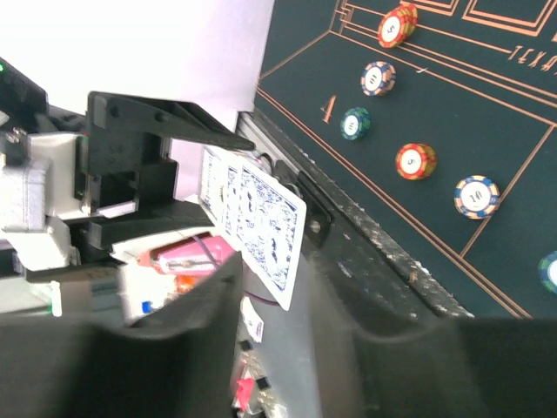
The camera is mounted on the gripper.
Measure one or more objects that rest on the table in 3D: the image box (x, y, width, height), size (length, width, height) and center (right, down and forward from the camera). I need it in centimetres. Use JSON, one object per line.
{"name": "blue poker chip", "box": [360, 61, 36, 35], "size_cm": [3.9, 3.5, 2.2], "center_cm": [12.7, -16.1, 42.7]}
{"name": "blue poker chip", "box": [341, 107, 30, 33], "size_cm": [4.1, 3.4, 1.8], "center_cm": [10.8, -11.8, 47.0]}

